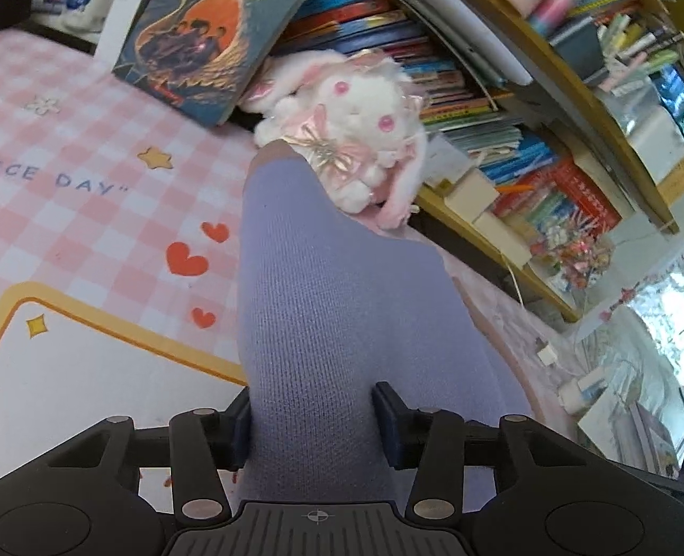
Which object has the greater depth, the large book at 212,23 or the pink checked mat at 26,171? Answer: Looks like the large book.
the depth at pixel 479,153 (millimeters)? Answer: I'd say 573 millimeters.
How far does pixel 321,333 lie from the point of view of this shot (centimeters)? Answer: About 13.4 centimeters.
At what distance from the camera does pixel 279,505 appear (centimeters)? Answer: Somewhere near 5.9 centimeters.
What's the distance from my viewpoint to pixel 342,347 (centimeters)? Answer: I'd say 13.3 centimeters.
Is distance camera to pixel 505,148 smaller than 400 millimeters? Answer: nope
